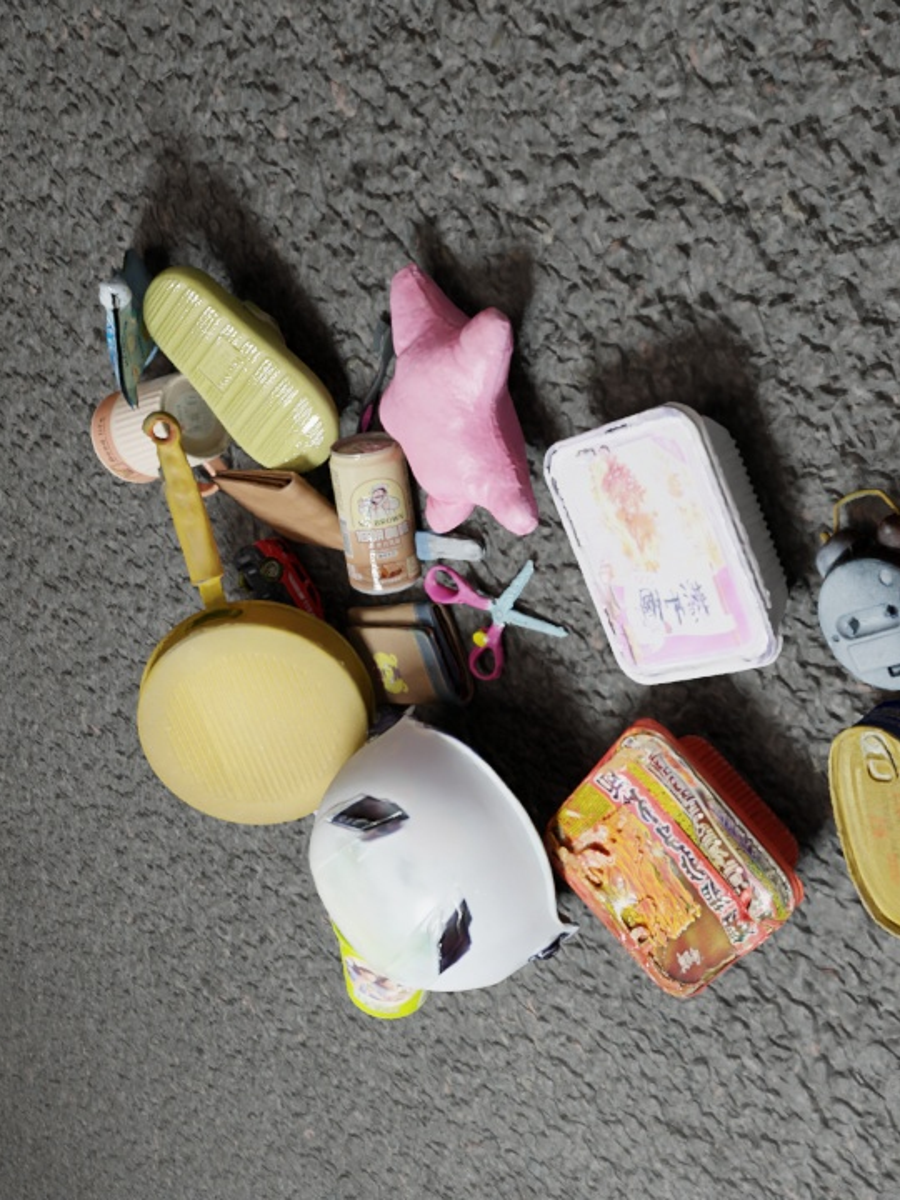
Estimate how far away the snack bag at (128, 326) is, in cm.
123.6
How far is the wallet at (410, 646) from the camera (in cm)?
125.0
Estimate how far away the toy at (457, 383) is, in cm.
107.7
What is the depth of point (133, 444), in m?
1.28
